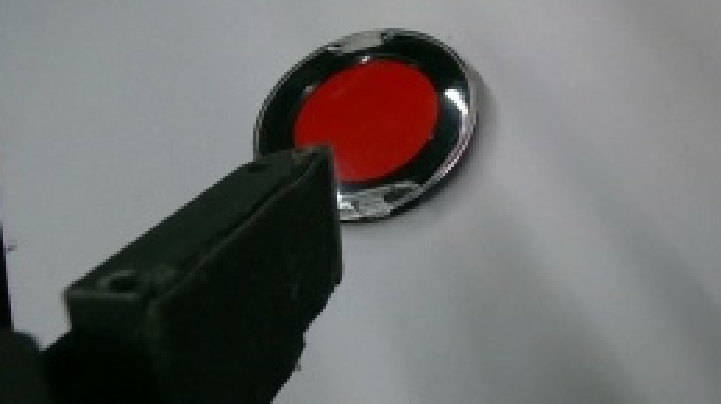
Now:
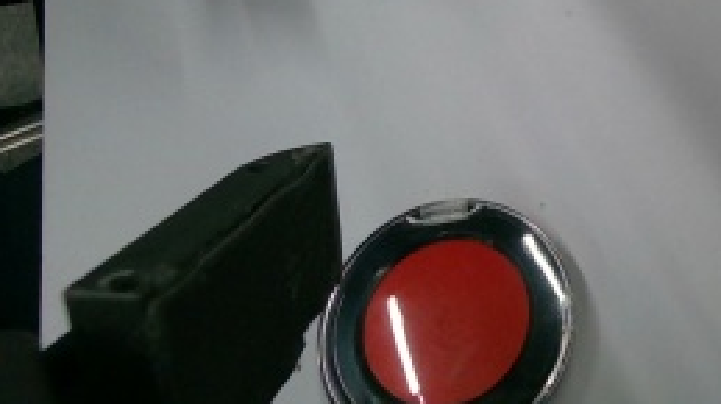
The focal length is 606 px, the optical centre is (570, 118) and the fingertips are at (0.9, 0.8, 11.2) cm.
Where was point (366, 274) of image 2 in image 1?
[297, 88]
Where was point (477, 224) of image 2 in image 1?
[395, 48]
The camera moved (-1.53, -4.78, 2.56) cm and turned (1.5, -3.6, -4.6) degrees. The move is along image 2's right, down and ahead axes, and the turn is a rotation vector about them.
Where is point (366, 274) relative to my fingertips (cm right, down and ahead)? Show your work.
In image 1: (297, 88)
Lens distortion: small
Corrected for the turn = (297, 88) rotated by (-1.5, 3.6, 4.6) degrees = (344, 85)
Parallax in y = 85 - 274 = -189 px
Pixels from centre = 85 - 118 = -33 px
Depth = (focal length * move down - pixels from centre * move ahead) / parallax = (606 * (-4.78) - (-33) * 2.56) / (-189) = (-2896.68 - (-84.48)) / (-189) = -2812.2 / (-189) = 14.9 cm
Right of the camera = (x - centre x) * depth / focal length = (366 - 570) * 14.9 / 606 = -5.0 cm
Down from the camera = (y - centre y) * depth / focal length = (274 - 118) * 14.9 / 606 = 3.8 cm
Offset = (right, down, depth) - fingertips = (-5.0, 3.8, 14.9) - (0.9, 0.8, 11.2) = (-5.9, 3.0, 3.7) cm
Would closing now pinch that exact spot? no
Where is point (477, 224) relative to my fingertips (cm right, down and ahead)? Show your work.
In image 1: (395, 48)
Lens distortion: small
Corrected for the turn = (395, 48) rotated by (-1.5, 3.6, 4.6) degrees = (441, 53)
Parallax in y = 53 - 224 = -171 px
Pixels from centre = 53 - 118 = -65 px
Depth = (focal length * move down - pixels from centre * move ahead) / parallax = (606 * (-4.78) - (-65) * 2.56) / (-171) = (-2896.68 - (-166.4)) / (-171) = -2730.28 / (-171) = 16.0 cm
Right of the camera = (x - centre x) * depth / focal length = (477 - 570) * 16.0 / 606 = -2.5 cm
Down from the camera = (y - centre y) * depth / focal length = (224 - 118) * 16.0 / 606 = 2.8 cm
Offset = (right, down, depth) - fingertips = (-2.5, 2.8, 16.0) - (0.9, 0.8, 11.2) = (-3.4, 2.0, 4.8) cm
Would closing now pinch that exact spot? no
